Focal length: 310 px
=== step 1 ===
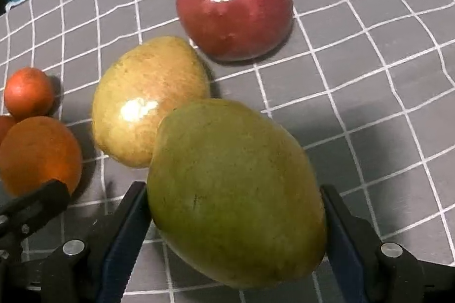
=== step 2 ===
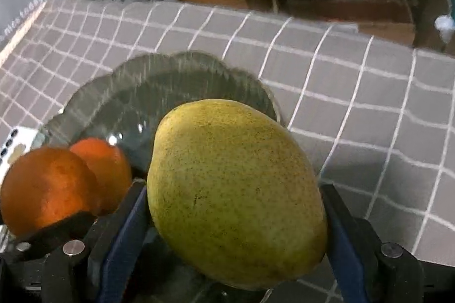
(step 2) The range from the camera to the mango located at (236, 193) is 0.080 metres.
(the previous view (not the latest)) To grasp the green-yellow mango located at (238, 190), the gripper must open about 0.055 metres.
